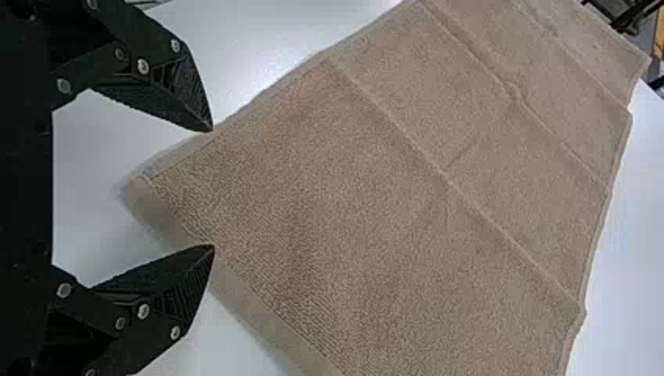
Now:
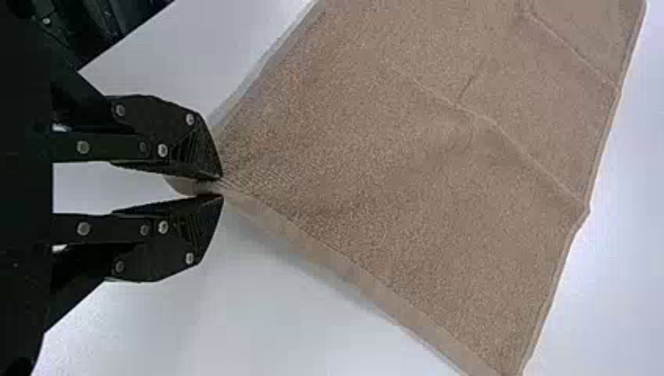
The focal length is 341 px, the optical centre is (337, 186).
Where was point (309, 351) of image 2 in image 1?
out of view
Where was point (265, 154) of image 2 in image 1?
moved
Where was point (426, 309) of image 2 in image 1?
out of view
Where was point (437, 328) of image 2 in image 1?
out of view
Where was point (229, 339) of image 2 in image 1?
out of view
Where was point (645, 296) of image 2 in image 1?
out of view
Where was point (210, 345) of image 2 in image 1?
out of view
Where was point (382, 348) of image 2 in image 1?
out of view
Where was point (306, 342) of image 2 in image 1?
out of view
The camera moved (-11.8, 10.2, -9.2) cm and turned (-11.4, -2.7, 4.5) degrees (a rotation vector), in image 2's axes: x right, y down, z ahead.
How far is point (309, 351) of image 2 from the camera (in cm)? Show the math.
In image 1: out of view, so can't triangulate
Estimated depth ≈ 22.8 cm
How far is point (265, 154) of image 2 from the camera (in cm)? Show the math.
In image 1: it moved, so can't triangulate
Estimated depth ≈ 26.3 cm
